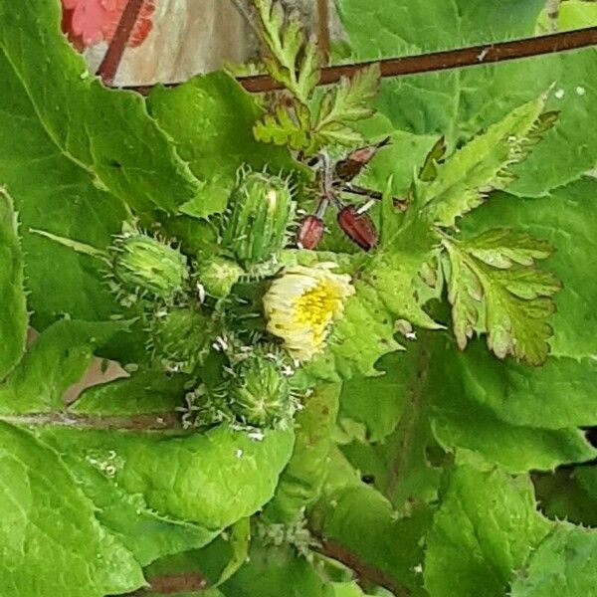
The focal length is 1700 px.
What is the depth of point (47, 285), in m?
0.266
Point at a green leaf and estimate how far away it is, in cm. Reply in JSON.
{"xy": [187, 470], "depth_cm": 24.3}
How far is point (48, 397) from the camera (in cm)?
25.0
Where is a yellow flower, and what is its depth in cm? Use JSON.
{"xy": [305, 306], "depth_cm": 21.9}
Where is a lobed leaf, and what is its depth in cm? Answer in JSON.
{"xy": [501, 294], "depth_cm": 25.0}
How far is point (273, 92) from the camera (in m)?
0.278
